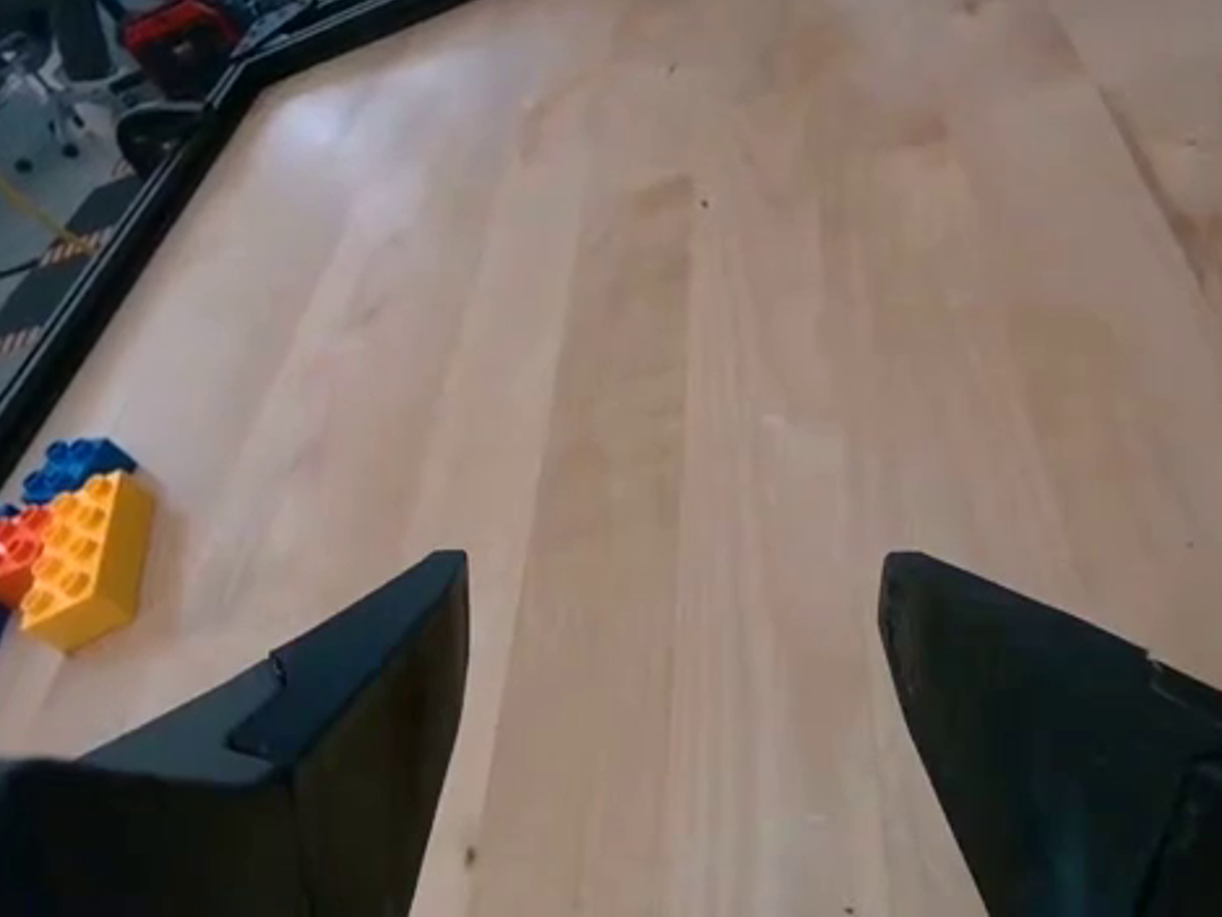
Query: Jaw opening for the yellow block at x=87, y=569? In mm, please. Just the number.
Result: 37
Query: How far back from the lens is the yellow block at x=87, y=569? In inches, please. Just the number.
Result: 11.9
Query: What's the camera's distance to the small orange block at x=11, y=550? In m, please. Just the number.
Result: 0.329
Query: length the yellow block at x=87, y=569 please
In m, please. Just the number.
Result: 0.070
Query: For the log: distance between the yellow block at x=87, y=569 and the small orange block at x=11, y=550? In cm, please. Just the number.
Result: 5.4
